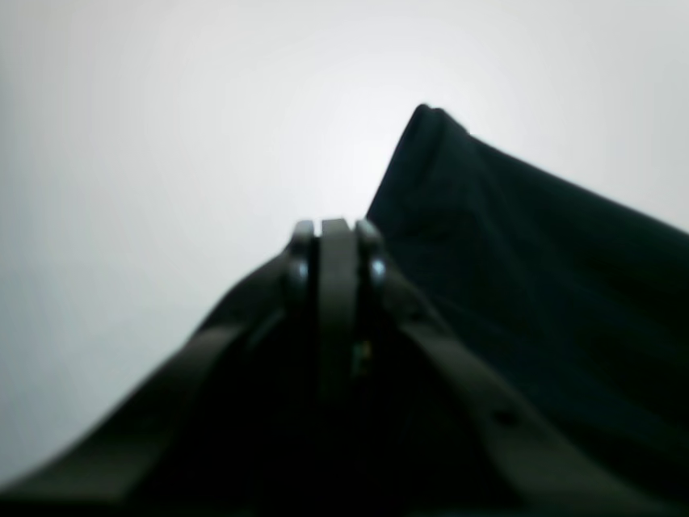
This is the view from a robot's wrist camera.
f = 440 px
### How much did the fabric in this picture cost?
Can't tell from the photo

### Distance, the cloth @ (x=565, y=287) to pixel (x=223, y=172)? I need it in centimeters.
~15.9 cm

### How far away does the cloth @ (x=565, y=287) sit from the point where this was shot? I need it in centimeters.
~19.6 cm

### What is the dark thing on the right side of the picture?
A piece of dark cloth

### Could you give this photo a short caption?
A gripper over dark cloth on a pale surface

